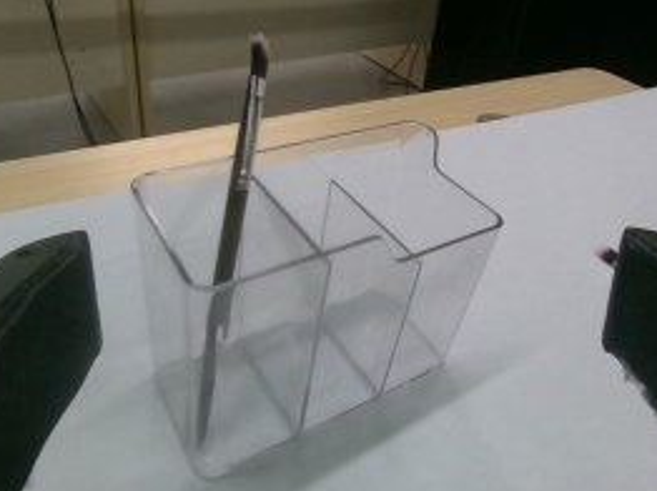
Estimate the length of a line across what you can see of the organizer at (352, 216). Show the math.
Actual span ≈ 11.1 cm
Opposite edges: (296, 143), (349, 408)
Span in the image = sqrt((349 - 296)^2 + (408 - 143)^2) = 270 px
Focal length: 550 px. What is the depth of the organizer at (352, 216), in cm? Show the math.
Distance from the camera = focal length * actual span / span in the image = 550 * 11.1 / 270 = 22.6 cm
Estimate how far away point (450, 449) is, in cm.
22.3
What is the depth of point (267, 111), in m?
1.884
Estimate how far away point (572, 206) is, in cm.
38.0
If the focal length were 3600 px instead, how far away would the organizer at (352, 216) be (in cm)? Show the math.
Distance from the camera = focal length * actual span / span in the image = 3600 * 11.1 / 270 = 148.0 cm
